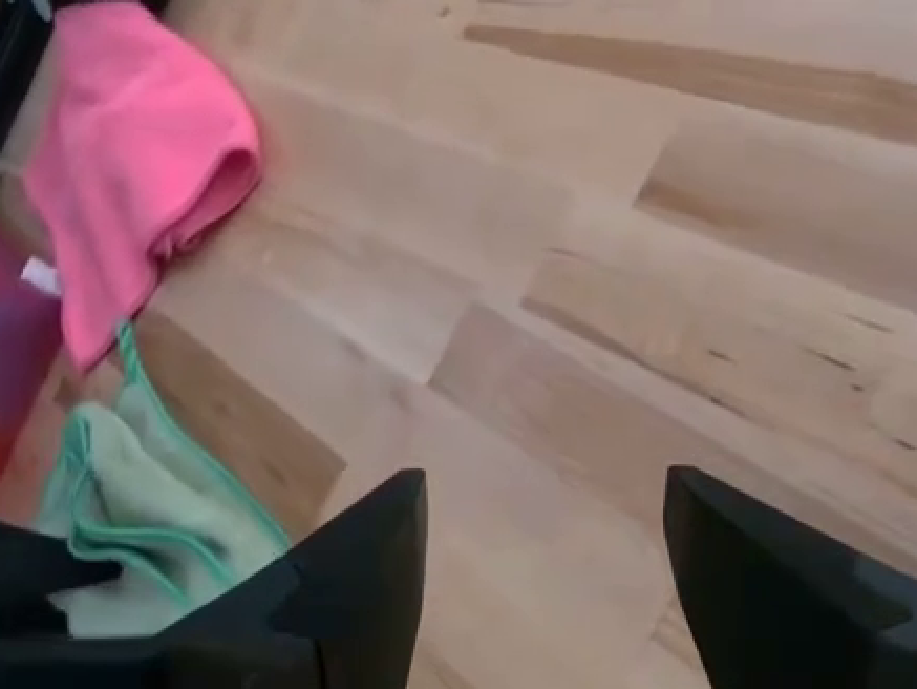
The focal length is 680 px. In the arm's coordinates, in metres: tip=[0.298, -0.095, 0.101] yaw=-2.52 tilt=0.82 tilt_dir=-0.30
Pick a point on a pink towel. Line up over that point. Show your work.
Pink towel: at (143, 169)
Going straight down, the gripper lands at: (733, 528)
Offset right in the picture ≈ -0.271 m
Offset up in the picture ≈ 0.189 m
Picture right, in the arm's axes = (cos(yaw), sin(yaw)) = (cos(-2.52), sin(-2.52)) = (-0.813, -0.582)
Picture up, in the arm's axes = (-sin(yaw), cos(yaw)) = (0.582, -0.813)
Move = offset right × picture right + offset up × picture up = -0.271 × (-0.813, -0.582) + 0.189 × (0.582, -0.813) = (0.330, 0.004) m
Goal = tip + move = (0.298, -0.095) + (0.330, 0.004) = (0.628, -0.091) m
Distance to move = √(0.330² + 0.004²) = 0.330 m
Already lined up (within 0.02 m)? 0.330 ≥ 0.02, so no
